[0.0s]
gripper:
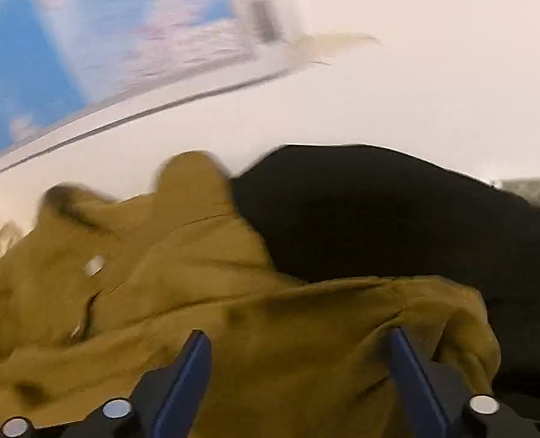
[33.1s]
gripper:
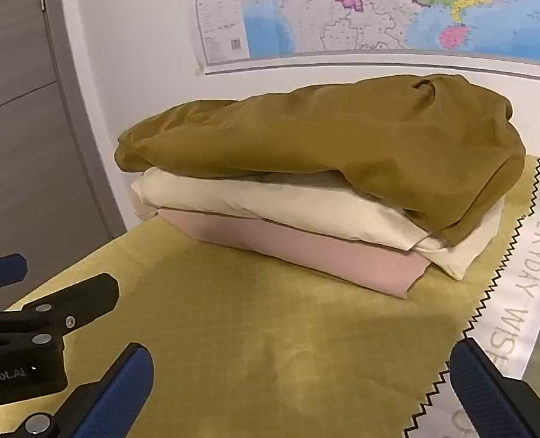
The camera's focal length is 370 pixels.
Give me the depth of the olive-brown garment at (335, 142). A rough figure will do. 10 in.
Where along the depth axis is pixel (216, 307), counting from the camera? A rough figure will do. 11 in.
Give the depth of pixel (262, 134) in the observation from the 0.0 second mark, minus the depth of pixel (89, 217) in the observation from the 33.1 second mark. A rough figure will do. -37 in.
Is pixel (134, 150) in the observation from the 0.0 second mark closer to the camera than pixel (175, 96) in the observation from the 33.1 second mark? Yep.
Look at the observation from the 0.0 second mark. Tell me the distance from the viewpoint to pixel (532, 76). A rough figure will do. 8 in.
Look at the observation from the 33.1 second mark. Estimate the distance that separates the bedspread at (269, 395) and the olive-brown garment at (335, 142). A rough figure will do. 7 in.
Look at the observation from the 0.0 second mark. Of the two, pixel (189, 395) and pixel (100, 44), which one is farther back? Pixel (100, 44).
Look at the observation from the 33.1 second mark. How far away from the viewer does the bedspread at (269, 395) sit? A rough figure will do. 8 in.
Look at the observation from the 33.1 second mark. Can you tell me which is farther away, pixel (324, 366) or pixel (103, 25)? Pixel (103, 25).
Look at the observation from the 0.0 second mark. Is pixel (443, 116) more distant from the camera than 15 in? Nope.
